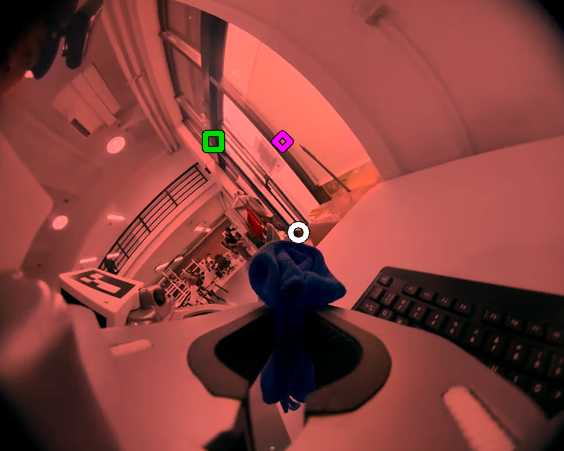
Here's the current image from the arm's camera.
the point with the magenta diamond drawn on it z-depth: 140 cm
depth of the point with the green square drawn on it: 259 cm
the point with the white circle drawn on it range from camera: 288 cm
